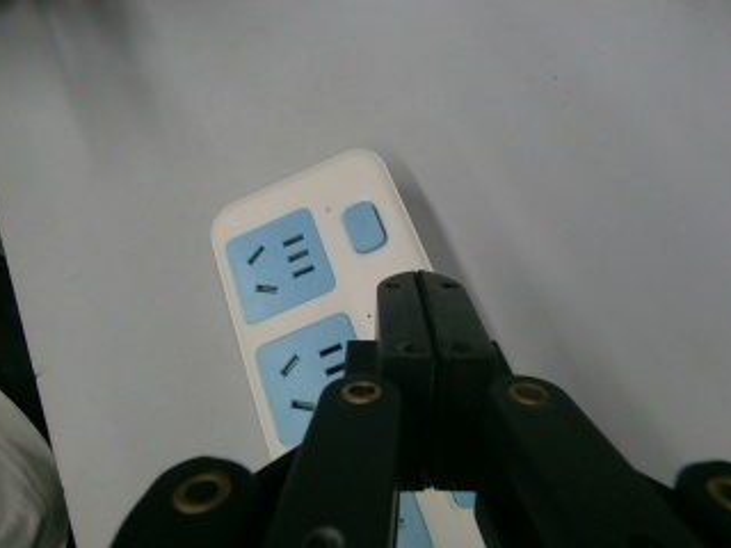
camera depth of the surface at (496, 441): 6.5 cm
the surface at (282, 407) / the surface at (496, 441) distance: 10.6 cm
range to the surface at (378, 275): 16.6 cm
range to the surface at (439, 329): 7.8 cm
the surface at (58, 409) z-depth: 21.0 cm
